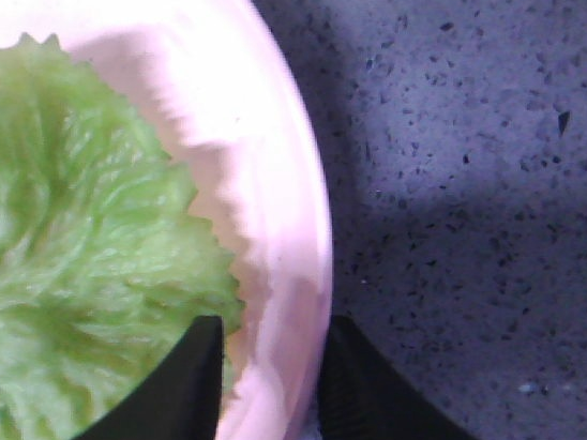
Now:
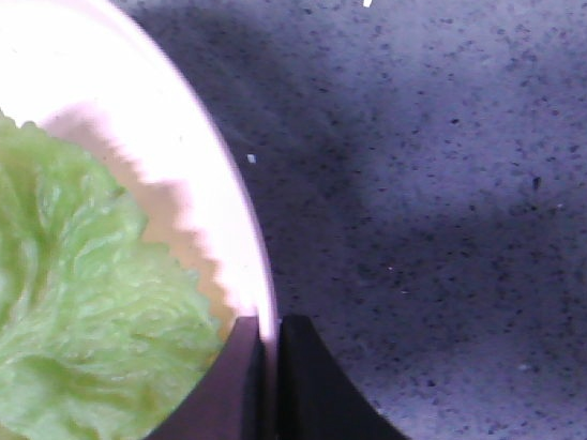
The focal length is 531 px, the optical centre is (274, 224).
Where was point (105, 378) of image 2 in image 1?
moved
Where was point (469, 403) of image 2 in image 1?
hidden
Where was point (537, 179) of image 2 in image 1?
[563, 116]
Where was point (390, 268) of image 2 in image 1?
[344, 247]
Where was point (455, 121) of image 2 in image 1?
[444, 27]
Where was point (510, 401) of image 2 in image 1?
[505, 434]
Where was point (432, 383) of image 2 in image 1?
hidden
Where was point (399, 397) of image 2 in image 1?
hidden
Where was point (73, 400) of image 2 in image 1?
moved
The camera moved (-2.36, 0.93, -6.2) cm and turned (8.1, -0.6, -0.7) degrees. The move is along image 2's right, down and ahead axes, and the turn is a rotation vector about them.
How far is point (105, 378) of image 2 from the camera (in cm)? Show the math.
Same point in image 1: it moved, so can't triangulate
Depth ~ 12.8 cm
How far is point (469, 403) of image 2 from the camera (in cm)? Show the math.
Same point in image 1: hidden, so can't triangulate
Depth ~ 18.9 cm
